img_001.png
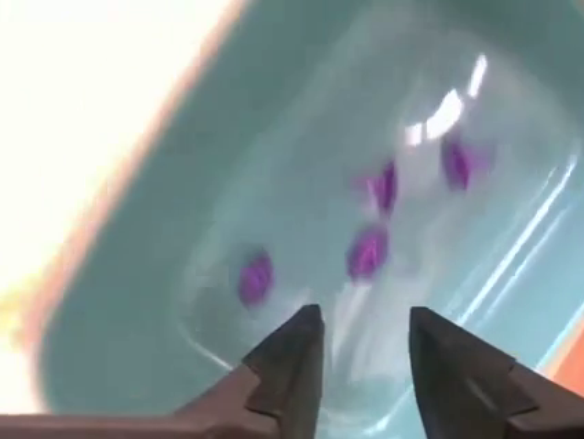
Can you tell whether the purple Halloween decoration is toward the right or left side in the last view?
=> right
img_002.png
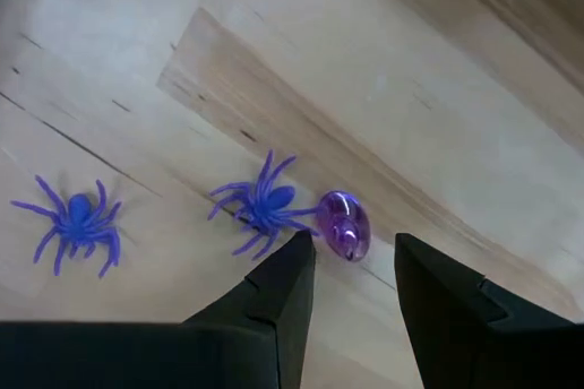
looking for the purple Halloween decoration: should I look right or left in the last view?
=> left
